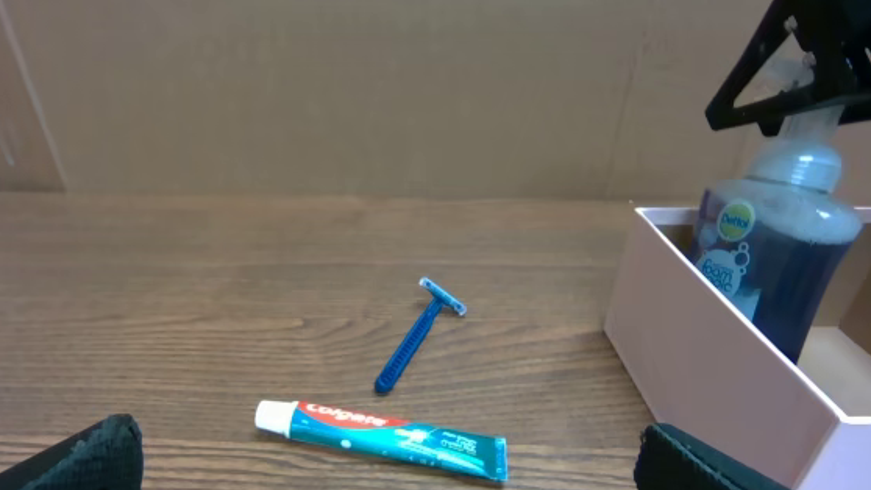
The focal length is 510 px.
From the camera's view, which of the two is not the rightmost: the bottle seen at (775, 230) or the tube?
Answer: The tube
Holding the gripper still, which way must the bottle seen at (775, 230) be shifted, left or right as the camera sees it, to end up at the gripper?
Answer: Left
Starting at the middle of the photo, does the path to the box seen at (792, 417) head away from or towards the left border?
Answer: Away from
